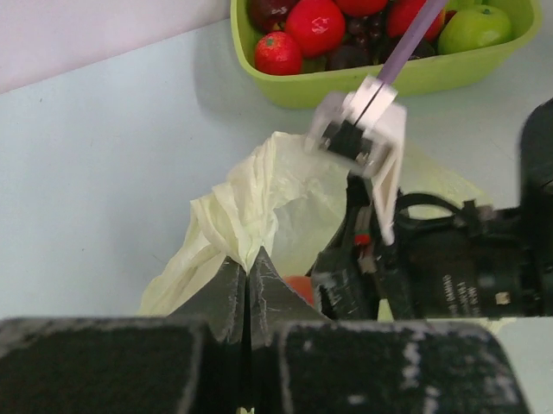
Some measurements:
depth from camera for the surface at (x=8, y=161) Depth: 52.2 cm.
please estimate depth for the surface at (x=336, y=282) Its depth is about 16.9 cm.
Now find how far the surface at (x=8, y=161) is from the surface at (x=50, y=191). Just about 10.2 cm.
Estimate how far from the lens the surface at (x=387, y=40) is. That's 49.9 cm.
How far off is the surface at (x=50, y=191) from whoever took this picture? Roughly 49.1 cm.
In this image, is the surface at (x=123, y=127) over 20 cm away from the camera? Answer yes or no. yes
